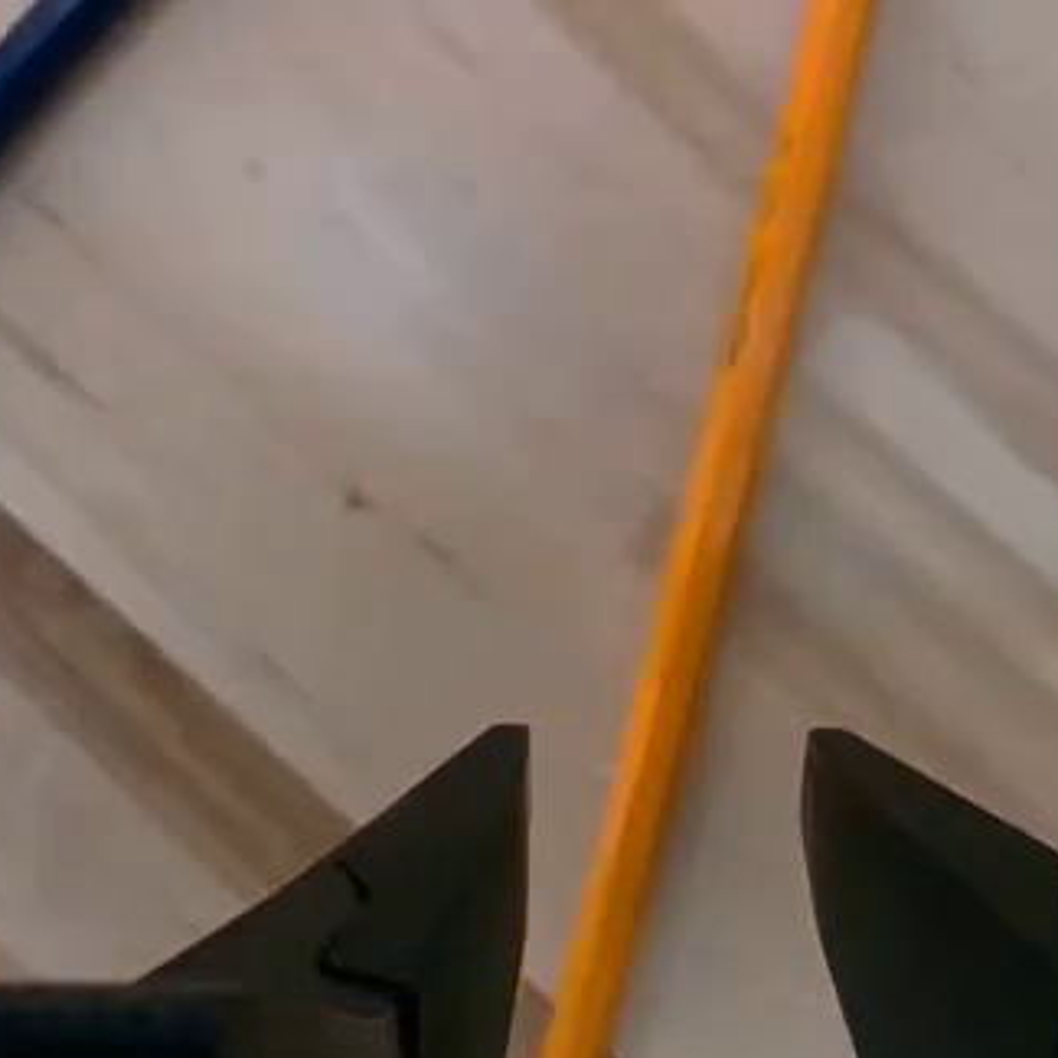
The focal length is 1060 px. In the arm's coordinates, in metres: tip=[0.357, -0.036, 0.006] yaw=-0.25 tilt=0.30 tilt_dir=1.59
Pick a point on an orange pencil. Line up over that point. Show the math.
Orange pencil: pixel (622, 853)
Going straight down, the gripper lands at: (685, 742)
Error right in the picture ≈ -0.008 m
Error up in the picture ≈ -0.014 m
Picture right, in the arm's axes = (cos(yaw), sin(yaw)) = (cos(-0.25), sin(-0.25)) = (0.969, -0.247)
Picture up, in the arm's axes = (-sin(yaw), cos(yaw)) = (0.247, 0.969)
Move = error right × picture right + error up × picture up = -0.008 × (0.969, -0.247) + (-0.014) × (0.247, 0.969) = (-0.011, -0.012) m
Target = tip + move = (0.357, -0.036) + (-0.011, -0.012) = (0.346, -0.048) m
Length of the move = √((-0.011)² + (-0.012)²) = 0.016 m
Lined up before the move (within 0.02 m)? 0.016 < 0.02, so yes
